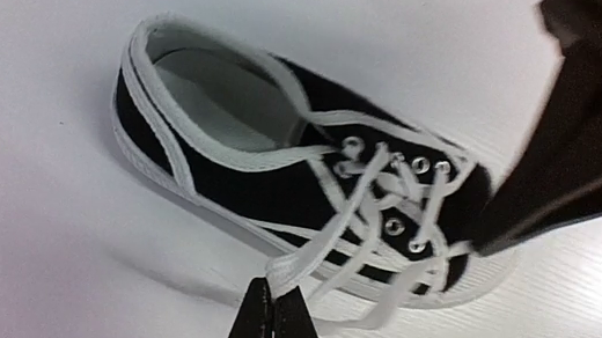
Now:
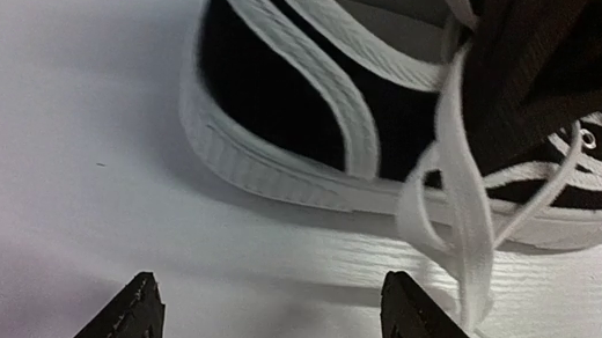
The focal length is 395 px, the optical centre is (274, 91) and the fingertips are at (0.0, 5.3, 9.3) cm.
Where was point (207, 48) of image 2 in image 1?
[120, 94]
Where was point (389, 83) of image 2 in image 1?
[201, 155]
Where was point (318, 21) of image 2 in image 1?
[165, 111]
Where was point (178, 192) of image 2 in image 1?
[103, 159]
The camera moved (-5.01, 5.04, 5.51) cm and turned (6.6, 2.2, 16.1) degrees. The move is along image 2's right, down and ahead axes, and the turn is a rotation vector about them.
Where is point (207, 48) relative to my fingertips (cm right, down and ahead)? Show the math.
In image 1: (120, 94)
Lens distortion: small
With the camera's turn undone = (120, 94) rotated by (-6.6, -2.2, -16.1) degrees = (114, 186)
Disparity in y = 186 - 48 = 138 px
Pixels from centre = 186 - 91 = 95 px
Depth = (focal length * move down - pixels from centre * move ahead) / disparity = (395 * 5.04 - 95 * 5.51) / 138 = (1990.8 - 523.45) / 138 = 1467.35 / 138 = 10.6 cm
Right of the camera = (x - centre x) * depth / focal length = (207 - 274) * 10.6 / 395 = -1.8 cm
Down from the camera = (y - centre y) * depth / focal length = (48 - 91) * 10.6 / 395 = -1.2 cm
Offset = (right, down, depth) - fingertips = (-1.8, -1.2, 10.6) - (0.0, 5.3, 9.3) = (-1.8, -6.5, 1.3) cm
Would closing now pinch that exact spot? no
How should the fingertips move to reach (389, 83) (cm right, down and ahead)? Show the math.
In image 1: (201, 155)
Lens distortion: small
With the camera's turn undone = (201, 155) rotated by (-6.6, -2.2, -16.1) degrees = (211, 224)
Disparity in x = 211 - 389 = -178 px
Pixels from centre = 211 - 274 = -63 px
Depth = (focal length * move right - pixels from centre * move ahead) / disparity = (395 * (-5.01) - (-63) * 5.51) / (-178) = (-1978.95 - (-347.13)) / (-178) = -1631.82 / (-178) = 9.2 cm
Right of the camera = (x - centre x) * depth / focal length = (389 - 274) * 9.2 / 395 = 2.7 cm
Down from the camera = (y - centre y) * depth / focal length = (83 - 91) * 9.2 / 395 = -0.2 cm
Offset = (right, down, depth) - fingertips = (2.7, -0.2, 9.2) - (0.0, 5.3, 9.3) = (2.7, -5.5, -0.1) cm
Would closing now pinch that exact spot? no
